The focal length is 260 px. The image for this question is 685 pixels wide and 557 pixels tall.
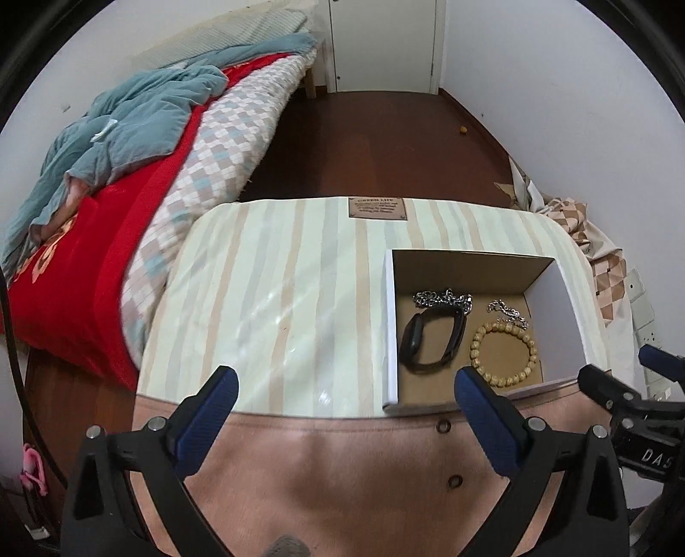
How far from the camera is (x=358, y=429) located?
0.670 feet

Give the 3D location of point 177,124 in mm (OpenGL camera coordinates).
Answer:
(-366, 363, -400)

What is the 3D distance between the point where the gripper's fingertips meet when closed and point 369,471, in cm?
13.2

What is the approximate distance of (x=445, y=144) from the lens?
1.219 meters

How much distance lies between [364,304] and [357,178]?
948 millimetres

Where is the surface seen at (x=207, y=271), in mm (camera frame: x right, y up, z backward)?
(-170, 24, -292)

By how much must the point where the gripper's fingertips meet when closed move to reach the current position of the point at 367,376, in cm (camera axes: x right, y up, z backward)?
(2.1, -4.3, -9.7)

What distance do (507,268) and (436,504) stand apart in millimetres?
228

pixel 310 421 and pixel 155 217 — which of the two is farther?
pixel 155 217

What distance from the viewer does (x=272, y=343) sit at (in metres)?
0.245

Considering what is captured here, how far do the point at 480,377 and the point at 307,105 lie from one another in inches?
81.90

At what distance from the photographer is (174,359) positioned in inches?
9.36

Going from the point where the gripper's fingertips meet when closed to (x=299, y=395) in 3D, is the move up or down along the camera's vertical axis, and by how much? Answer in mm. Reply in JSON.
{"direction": "down", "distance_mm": 59}

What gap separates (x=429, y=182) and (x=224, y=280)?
103.0 cm

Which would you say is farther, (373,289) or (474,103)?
(474,103)

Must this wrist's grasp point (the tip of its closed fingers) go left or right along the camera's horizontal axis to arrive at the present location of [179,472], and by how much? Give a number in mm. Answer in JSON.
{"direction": "left", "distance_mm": 49}

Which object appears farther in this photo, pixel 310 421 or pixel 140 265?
pixel 140 265

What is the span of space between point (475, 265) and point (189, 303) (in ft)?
1.020

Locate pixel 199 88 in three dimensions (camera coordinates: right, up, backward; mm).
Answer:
(-394, 550, -470)

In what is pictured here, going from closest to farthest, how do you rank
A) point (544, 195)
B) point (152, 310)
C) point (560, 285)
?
1. point (560, 285)
2. point (152, 310)
3. point (544, 195)

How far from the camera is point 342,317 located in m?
0.257

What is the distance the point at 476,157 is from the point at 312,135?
925 mm

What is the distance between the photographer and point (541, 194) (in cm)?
74.3

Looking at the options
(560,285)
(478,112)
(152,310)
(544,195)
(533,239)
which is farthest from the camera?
(478,112)

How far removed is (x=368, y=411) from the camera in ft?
0.696

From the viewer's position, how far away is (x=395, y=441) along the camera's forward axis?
7.74 inches

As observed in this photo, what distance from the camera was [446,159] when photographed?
1.141 meters
